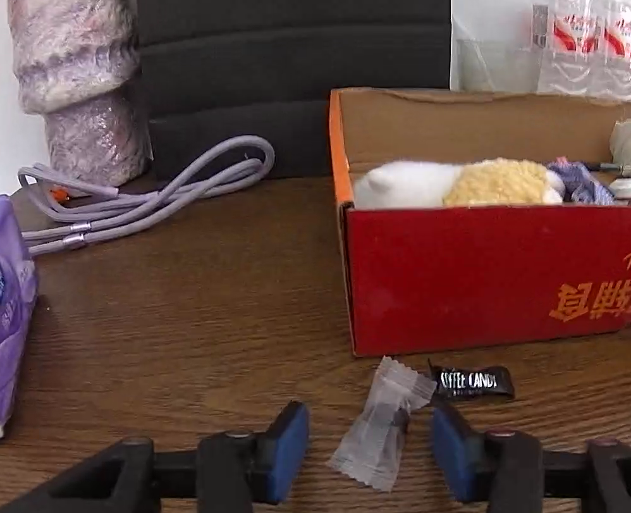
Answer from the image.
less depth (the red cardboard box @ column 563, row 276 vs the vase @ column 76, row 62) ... the red cardboard box
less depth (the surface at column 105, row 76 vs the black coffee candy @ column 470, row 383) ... the black coffee candy @ column 470, row 383
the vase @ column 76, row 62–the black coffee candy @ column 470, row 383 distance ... 39.1 centimeters
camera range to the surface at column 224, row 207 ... 35.2 centimeters
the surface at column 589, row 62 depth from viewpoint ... 39.1 centimeters
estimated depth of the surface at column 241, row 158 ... 36.6 centimeters
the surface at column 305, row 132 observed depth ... 38.2 centimeters
